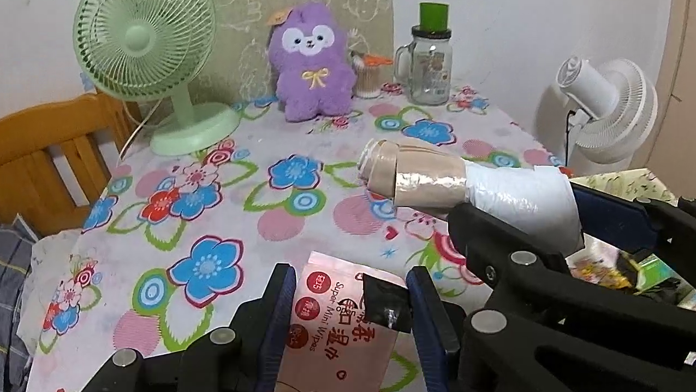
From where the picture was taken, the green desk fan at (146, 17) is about 332 millimetres away.
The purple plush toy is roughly 122 millimetres across.
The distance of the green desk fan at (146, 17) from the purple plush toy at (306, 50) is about 273 millimetres.
